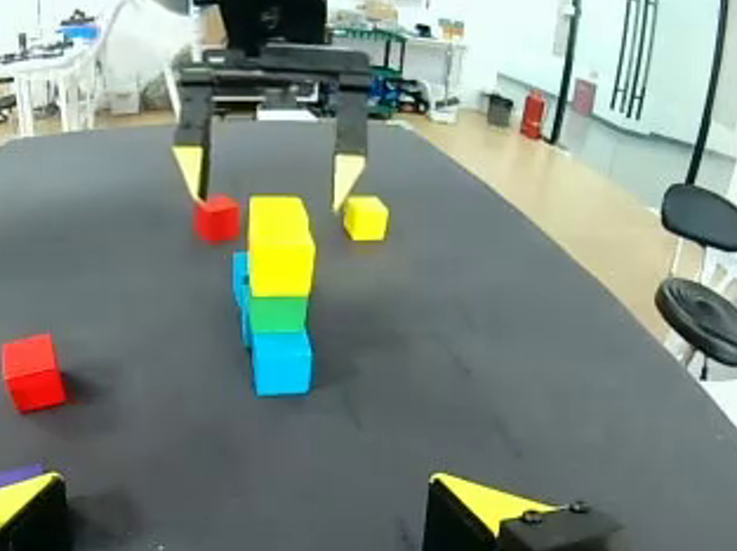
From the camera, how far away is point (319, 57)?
0.31 m

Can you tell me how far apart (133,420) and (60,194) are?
1.148 feet

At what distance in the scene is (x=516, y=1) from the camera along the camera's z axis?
14.301ft

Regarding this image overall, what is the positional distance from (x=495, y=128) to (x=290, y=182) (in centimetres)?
436.6

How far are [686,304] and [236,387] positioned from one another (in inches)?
44.13

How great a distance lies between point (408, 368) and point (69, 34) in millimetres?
3359

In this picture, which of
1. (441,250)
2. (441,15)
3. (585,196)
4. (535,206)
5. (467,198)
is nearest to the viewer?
(441,250)

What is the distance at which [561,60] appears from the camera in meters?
4.14

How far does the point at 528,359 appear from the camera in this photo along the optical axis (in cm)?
34.1

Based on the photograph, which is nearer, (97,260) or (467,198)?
(97,260)

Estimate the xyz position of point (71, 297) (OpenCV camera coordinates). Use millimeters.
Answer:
(-213, 14, 315)

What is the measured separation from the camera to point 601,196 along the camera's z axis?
335.0cm

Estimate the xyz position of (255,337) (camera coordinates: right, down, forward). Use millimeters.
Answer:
(-61, 34, 265)

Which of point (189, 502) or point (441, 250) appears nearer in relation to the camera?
point (189, 502)

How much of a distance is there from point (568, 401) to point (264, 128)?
0.60m

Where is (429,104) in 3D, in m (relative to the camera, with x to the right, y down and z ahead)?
(0.611, -1.570, 4.420)

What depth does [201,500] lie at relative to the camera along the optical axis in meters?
0.20

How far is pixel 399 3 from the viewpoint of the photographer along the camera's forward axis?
417.7cm

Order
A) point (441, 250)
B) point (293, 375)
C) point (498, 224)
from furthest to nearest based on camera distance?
point (498, 224), point (441, 250), point (293, 375)

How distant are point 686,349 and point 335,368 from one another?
4.020 ft

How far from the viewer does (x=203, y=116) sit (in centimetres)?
30.8

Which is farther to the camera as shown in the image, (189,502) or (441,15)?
(441,15)

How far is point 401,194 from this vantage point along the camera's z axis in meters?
0.56
